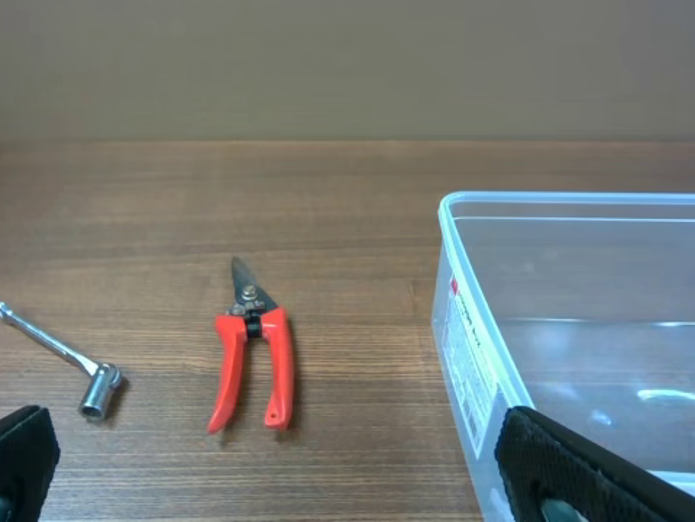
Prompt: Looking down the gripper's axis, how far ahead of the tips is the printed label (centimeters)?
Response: 9.7 centimetres.

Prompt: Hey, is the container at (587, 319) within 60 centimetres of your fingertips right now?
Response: Yes.

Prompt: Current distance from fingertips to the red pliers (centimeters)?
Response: 24.5 centimetres.

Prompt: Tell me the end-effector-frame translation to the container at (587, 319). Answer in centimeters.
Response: 21.9 centimetres to the right / 11.1 centimetres down / 21.2 centimetres forward.

